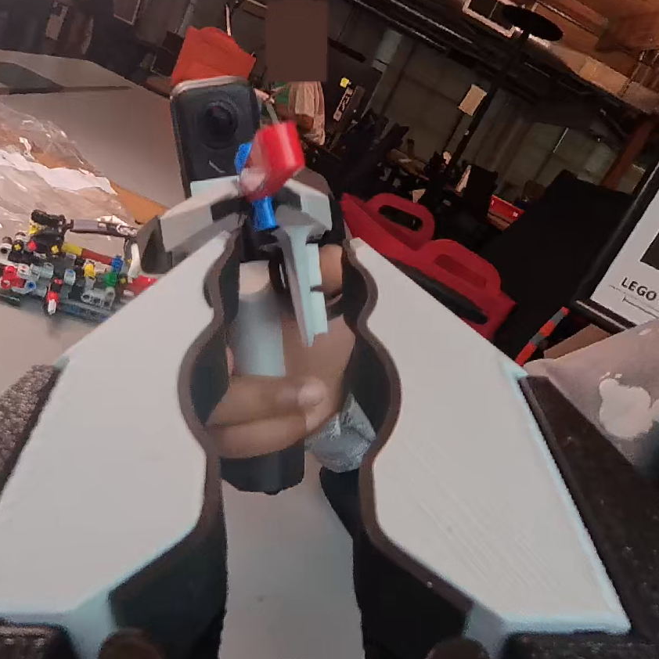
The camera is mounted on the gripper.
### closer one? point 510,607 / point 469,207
point 510,607

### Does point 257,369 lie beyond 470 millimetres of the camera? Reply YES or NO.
NO

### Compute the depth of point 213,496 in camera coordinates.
76 millimetres

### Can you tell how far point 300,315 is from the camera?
232 millimetres

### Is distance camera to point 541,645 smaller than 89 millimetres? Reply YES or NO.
YES

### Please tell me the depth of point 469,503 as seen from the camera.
77 millimetres

